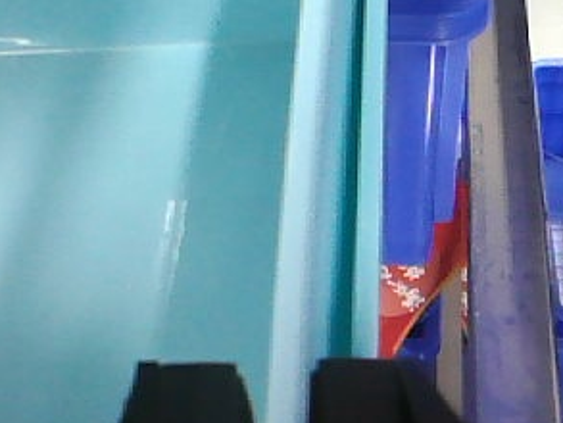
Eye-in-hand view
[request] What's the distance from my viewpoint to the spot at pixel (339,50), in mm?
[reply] 169
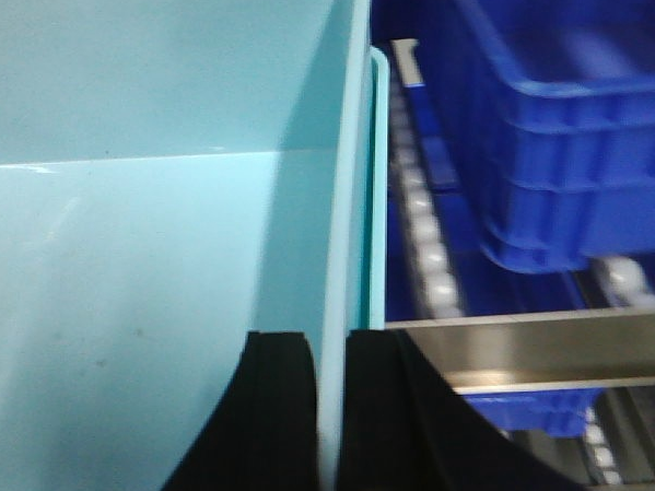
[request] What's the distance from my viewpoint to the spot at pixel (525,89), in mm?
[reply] 349
